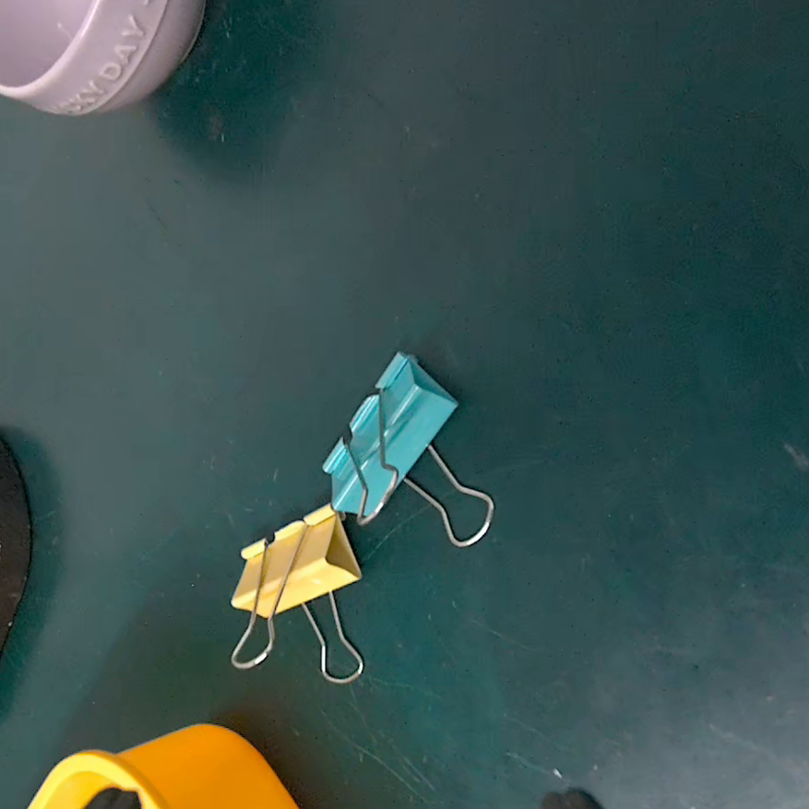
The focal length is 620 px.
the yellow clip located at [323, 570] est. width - 1.1 in
